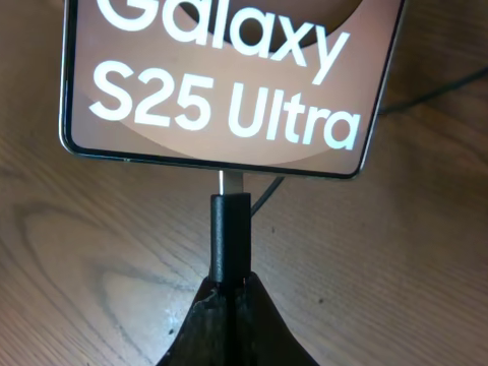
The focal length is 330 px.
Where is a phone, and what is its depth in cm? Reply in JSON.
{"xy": [219, 84], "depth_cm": 7.1}
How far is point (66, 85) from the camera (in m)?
0.066
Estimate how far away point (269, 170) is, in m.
0.083
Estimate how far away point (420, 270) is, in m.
0.233
